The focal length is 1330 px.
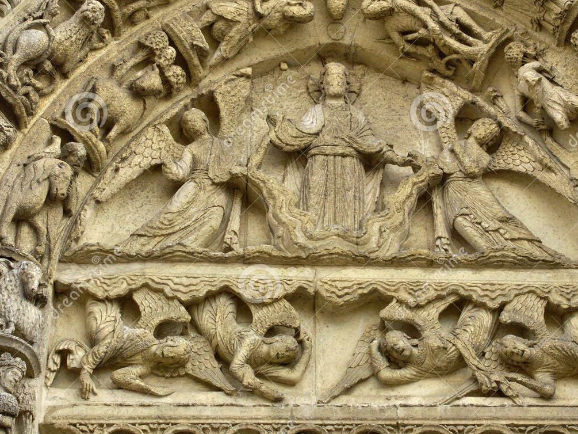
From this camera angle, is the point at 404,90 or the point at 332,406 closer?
the point at 332,406

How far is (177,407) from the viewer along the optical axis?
24.9ft

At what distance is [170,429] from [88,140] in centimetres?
190

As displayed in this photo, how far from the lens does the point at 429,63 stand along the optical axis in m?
8.99

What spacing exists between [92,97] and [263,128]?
1.18 meters

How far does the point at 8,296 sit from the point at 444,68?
3.31m

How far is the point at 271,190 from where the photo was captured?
841cm

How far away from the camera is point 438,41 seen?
884 cm

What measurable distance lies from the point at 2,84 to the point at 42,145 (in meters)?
0.46

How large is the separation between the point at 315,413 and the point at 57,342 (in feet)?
5.14

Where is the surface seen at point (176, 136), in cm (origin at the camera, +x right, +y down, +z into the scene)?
(-74, -53, 879)

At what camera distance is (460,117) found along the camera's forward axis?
352 inches

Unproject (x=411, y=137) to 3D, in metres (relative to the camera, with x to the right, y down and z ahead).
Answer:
(0.82, -0.53, 8.96)

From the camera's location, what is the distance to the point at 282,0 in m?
8.94

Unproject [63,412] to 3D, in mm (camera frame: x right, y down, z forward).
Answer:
(-1263, 1095, 7553)

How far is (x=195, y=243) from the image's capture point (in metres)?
8.17

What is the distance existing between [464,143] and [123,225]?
227cm

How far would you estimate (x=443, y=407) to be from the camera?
299 inches

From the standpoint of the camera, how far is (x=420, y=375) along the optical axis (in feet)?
25.5
